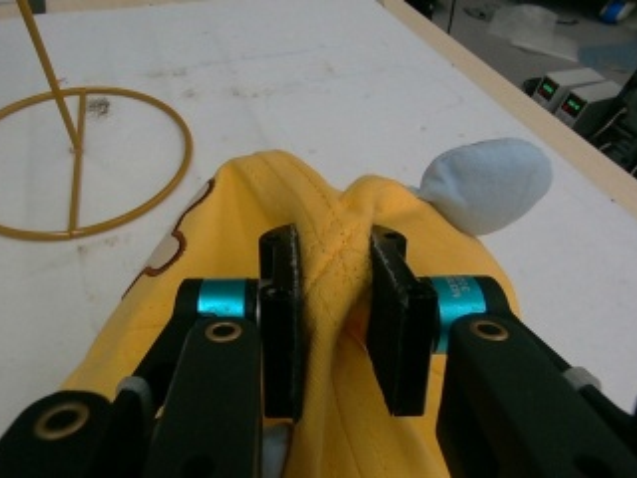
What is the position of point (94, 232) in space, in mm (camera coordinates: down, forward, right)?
(-4, 252, -136)

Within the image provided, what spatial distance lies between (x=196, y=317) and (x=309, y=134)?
0.957 feet

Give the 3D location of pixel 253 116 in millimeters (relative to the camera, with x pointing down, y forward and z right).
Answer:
(-100, 349, -53)

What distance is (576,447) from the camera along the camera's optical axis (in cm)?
4.7

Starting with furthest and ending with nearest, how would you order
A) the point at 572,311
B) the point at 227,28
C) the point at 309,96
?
1. the point at 227,28
2. the point at 309,96
3. the point at 572,311

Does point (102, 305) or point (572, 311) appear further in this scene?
point (572, 311)

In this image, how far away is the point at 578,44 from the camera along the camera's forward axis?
2158 millimetres

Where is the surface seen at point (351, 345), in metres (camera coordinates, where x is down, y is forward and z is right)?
(0.023, 0.093, 0.007)

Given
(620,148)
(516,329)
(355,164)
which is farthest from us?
(620,148)

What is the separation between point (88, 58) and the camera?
0.38 m

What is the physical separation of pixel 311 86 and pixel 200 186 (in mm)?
160

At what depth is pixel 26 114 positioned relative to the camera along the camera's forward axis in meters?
0.32

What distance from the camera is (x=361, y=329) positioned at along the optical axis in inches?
3.65

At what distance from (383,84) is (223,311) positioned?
37.8 cm

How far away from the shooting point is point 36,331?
20.9 centimetres

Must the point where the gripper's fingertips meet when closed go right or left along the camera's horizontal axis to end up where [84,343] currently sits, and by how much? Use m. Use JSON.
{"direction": "left", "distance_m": 0.118}

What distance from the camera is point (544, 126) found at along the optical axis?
403mm

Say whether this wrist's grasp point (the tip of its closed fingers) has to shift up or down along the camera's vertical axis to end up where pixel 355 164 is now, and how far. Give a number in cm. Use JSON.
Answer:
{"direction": "up", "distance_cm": 6.2}

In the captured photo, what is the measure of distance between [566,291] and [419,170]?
0.13 meters

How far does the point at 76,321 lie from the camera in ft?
0.71

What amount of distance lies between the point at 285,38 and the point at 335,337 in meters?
0.42

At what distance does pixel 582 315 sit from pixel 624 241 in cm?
8.3

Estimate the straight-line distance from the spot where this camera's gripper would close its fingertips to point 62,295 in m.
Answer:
0.18

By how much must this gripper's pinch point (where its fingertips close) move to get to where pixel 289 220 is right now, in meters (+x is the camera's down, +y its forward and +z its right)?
(-0.011, -0.003, -0.007)

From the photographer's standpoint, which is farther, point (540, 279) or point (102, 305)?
point (540, 279)

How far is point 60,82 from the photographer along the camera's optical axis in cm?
34.7

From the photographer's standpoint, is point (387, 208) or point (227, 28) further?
point (227, 28)
